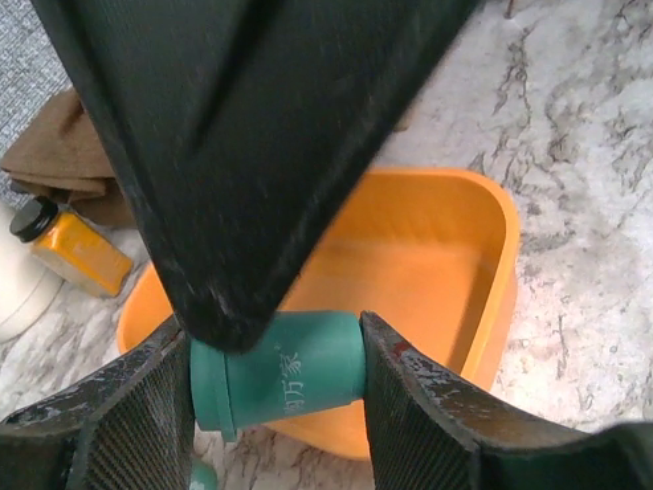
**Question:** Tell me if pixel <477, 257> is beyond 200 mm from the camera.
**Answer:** Yes

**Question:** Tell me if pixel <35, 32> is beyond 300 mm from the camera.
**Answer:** Yes

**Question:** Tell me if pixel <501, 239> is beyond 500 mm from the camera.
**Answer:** No

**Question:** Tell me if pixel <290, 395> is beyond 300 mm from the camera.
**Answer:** No

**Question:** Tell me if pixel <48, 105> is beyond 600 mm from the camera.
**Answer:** No

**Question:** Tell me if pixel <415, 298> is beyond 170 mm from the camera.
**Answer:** Yes

